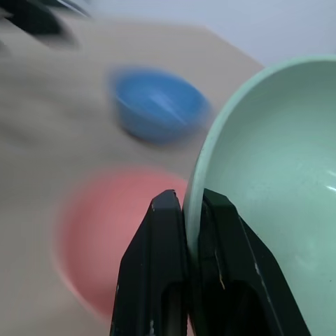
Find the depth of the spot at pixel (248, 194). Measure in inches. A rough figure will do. It's 5 in away.
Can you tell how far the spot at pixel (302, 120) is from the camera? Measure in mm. Depth: 129 mm.
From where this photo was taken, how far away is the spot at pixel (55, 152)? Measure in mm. Roughly 315 mm from the viewpoint.
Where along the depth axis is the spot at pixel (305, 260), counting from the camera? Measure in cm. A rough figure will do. 13 cm or so.
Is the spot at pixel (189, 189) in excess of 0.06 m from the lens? yes
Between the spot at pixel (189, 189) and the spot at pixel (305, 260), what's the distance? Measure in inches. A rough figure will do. My estimate is 3 in.
